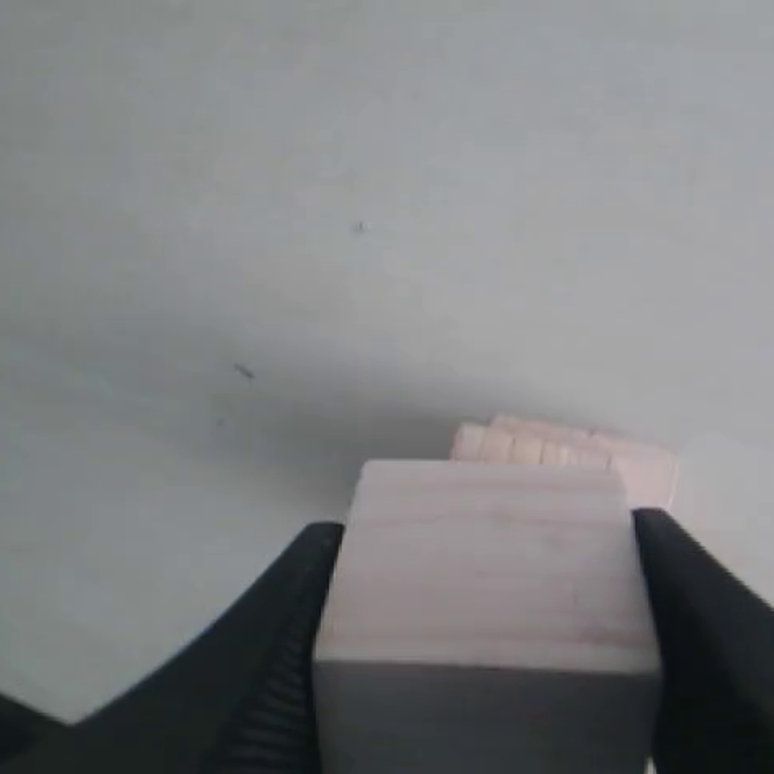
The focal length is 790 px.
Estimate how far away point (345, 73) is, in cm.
47.7
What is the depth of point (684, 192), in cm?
42.0
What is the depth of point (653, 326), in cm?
41.2
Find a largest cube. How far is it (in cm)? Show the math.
Location: (486, 644)
Edges: (323, 618), (650, 618)
Span in pixels = 650 - 323 = 327 px
True span ≈ 4.2 cm
Depth = focal length · true span / span in pixels = 790 · 4.2 / 327 = 10.1 cm
